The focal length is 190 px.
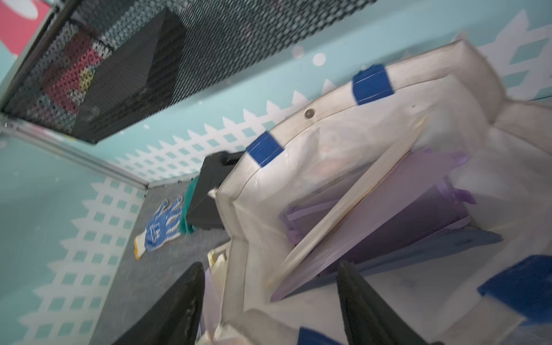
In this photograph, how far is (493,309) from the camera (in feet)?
0.378

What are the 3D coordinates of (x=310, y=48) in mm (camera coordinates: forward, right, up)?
(305, 62, 175)

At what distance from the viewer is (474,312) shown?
124 millimetres

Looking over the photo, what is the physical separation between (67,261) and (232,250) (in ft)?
2.456

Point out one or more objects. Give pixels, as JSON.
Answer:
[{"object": "pencil pouch", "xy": [397, 205]}, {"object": "cream-edged pouch", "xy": [343, 214]}]

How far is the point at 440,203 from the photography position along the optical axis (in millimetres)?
273

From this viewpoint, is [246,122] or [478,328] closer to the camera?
[478,328]

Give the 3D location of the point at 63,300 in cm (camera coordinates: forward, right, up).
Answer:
(58.0, -62.4, -37.6)

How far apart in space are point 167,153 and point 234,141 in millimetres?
251

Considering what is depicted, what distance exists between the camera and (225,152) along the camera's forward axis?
571 millimetres

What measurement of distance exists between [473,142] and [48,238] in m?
0.967

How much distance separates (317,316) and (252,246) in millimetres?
88

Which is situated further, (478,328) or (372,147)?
(372,147)

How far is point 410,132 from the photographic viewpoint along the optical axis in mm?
245

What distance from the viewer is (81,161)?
65.5cm

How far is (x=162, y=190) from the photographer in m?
0.734

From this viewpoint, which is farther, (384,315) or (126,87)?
(126,87)

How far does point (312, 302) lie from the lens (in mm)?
198
